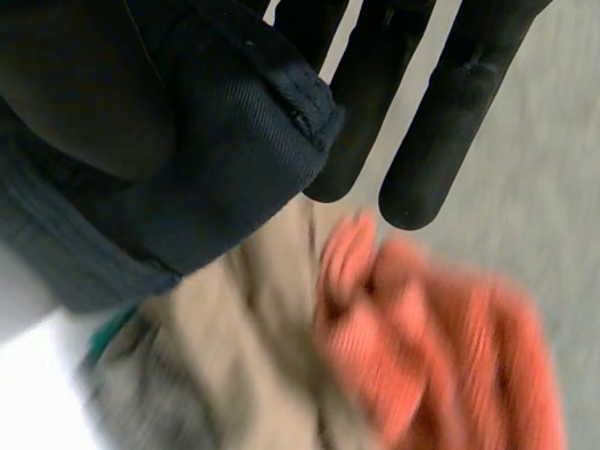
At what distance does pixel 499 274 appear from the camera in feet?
2.124

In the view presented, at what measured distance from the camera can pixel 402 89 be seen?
24.09 inches

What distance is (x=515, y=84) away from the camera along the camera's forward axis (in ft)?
1.914

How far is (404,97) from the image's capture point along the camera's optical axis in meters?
0.614

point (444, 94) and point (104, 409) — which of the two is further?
point (104, 409)

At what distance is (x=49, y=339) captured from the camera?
0.268 m

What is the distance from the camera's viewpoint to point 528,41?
0.568 meters

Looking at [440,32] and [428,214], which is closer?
[428,214]

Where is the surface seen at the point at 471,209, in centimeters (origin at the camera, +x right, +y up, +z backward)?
(20.0, 1.9, -63.4)

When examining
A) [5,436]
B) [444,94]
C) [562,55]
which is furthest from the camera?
[562,55]

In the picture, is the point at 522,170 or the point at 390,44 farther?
the point at 522,170

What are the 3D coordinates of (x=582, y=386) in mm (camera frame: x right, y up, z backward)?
(337, -195, -665)

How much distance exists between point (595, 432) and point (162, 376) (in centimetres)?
62.3

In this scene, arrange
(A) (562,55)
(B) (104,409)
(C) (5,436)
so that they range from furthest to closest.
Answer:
1. (A) (562,55)
2. (B) (104,409)
3. (C) (5,436)

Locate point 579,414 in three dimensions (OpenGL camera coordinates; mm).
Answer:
(339, -232, -676)

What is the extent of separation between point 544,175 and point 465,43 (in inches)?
21.31

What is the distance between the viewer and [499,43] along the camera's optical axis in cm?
11.4

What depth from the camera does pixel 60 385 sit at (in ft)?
0.884

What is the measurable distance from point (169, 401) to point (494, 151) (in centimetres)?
48.2

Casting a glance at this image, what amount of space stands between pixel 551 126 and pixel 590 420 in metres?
0.364

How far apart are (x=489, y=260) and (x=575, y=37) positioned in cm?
25.8

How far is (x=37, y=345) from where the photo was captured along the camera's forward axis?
0.260 meters

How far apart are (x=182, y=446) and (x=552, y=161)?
50.7cm
